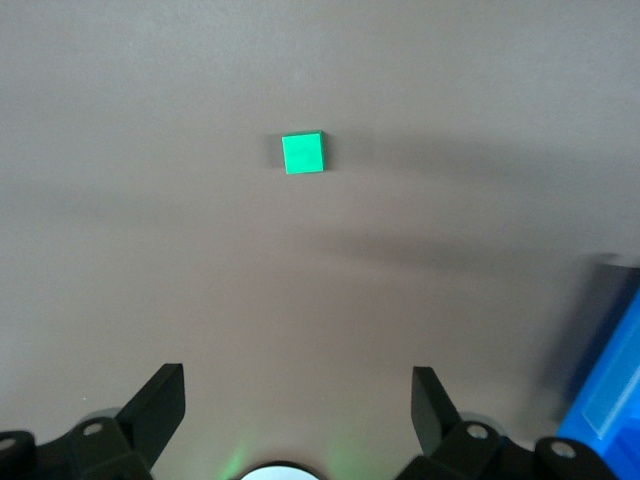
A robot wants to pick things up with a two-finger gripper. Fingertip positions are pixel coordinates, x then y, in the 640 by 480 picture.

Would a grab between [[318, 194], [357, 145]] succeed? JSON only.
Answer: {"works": false, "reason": "slips"}

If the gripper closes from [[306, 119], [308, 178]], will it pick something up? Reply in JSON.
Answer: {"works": true}

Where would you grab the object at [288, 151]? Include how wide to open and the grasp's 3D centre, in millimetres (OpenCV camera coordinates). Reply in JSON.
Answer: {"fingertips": [[277, 152], [335, 147]], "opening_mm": 57, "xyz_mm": [-17, -93, 381]}

